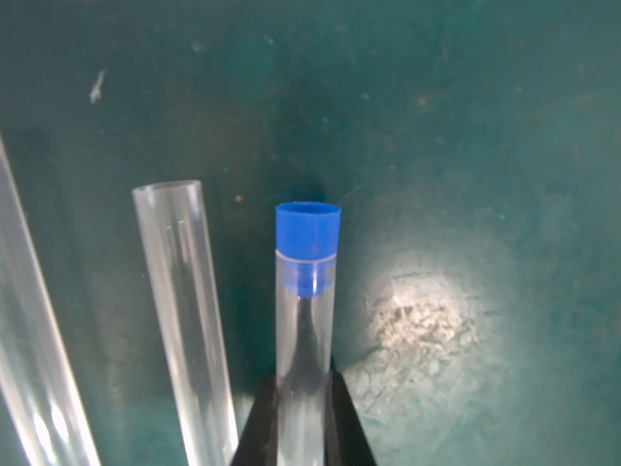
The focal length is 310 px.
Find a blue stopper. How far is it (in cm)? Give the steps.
Location: (308, 222)
Edges: (276, 231), (339, 231)
Size in the image = 339 - 276 = 63 px
Real size ≈ 1.5 cm
Distance from the camera = focal length × real size / size in the image = 310 × 1.5 / 63 = 7.4 cm
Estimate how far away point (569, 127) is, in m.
0.075
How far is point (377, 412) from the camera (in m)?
0.095
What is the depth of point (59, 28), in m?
0.069
